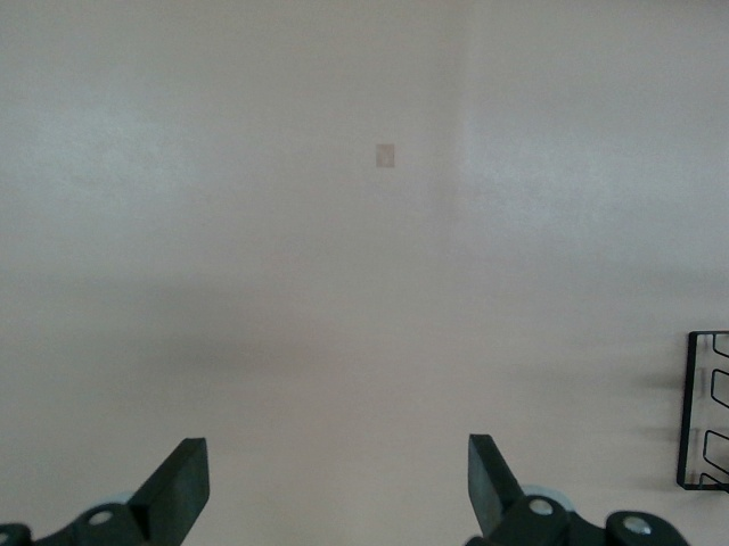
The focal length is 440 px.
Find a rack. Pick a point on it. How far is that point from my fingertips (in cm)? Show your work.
Where the fingertips would meet: pixel (340, 444), depth ≈ 16.4 cm
Rack: pixel (704, 446), depth ≈ 61.5 cm
Forward = object depth - fingertip depth = 61.5 - 16.4 = 45.1 cm
Right of the fingertips ≈ 48.3 cm
Down from the fingertips ≈ 17.5 cm
Total distance = √(forward² + right² + down²) = √(45.1² + 48.3² + 17.5²) = 68.4 cm
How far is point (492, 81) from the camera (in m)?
0.556
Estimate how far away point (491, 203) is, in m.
0.575
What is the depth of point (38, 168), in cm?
56.2
